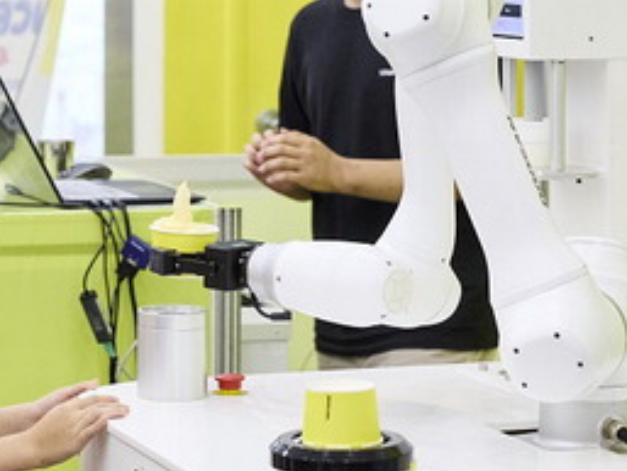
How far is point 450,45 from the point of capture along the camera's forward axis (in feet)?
6.67

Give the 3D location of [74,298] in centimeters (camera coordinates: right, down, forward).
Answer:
(-37, 10, 321)

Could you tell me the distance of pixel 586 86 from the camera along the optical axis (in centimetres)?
251

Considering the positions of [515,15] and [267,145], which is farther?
[267,145]

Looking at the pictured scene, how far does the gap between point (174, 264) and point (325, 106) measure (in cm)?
95

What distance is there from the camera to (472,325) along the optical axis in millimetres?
3158

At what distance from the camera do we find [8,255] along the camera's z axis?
3.17 meters

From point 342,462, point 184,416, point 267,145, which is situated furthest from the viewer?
point 267,145

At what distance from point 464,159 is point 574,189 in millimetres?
492

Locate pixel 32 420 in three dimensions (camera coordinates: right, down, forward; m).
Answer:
(-0.33, 0.22, 2.42)

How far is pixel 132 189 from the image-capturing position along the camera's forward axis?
3.43 m

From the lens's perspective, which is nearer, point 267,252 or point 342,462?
point 342,462

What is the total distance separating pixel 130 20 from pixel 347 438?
10.5 feet

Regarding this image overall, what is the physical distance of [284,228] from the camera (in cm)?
480

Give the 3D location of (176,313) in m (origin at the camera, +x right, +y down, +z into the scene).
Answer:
(-0.16, 0.09, 2.33)

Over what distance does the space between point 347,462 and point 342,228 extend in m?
1.33

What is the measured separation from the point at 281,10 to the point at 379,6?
9.70ft

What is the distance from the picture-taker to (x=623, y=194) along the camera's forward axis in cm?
251

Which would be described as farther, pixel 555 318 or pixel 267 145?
pixel 267 145

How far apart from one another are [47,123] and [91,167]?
2.19 m

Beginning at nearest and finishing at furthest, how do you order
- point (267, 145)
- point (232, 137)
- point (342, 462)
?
1. point (342, 462)
2. point (267, 145)
3. point (232, 137)

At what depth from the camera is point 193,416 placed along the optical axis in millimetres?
2260

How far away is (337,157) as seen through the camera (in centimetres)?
303
